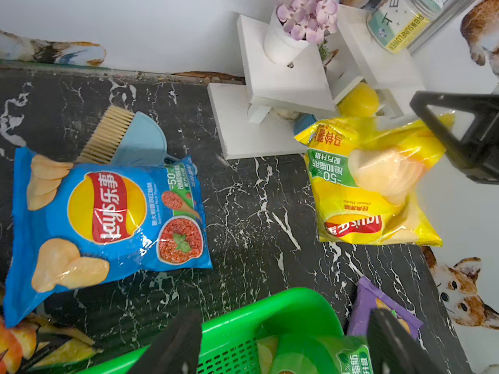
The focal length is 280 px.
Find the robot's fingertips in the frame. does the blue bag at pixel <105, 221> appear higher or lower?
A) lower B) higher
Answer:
B)
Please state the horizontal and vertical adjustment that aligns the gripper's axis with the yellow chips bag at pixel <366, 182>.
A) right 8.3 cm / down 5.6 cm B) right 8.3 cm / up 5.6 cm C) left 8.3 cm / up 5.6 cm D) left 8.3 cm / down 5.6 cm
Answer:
A)
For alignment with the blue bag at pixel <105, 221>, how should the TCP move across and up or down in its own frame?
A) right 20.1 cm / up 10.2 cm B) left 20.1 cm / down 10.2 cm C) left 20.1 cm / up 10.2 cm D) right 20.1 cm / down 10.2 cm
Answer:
B)
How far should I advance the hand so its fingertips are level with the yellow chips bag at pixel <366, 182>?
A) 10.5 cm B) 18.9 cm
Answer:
B)
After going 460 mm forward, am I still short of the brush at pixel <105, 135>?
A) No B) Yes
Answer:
A)
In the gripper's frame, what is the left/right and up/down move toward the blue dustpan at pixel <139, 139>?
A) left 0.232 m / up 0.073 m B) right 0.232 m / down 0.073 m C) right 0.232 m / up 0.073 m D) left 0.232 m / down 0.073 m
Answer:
D)
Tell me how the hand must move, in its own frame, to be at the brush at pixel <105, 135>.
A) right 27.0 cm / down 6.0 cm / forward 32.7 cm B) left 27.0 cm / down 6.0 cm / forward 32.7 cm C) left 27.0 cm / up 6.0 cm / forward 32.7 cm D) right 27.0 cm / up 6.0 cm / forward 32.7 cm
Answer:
B)
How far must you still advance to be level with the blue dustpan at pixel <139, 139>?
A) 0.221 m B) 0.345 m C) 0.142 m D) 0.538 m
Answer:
B)
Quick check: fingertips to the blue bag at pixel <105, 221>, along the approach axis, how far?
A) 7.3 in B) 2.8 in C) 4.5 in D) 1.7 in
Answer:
A)
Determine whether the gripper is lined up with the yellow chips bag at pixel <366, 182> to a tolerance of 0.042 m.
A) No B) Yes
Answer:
A)
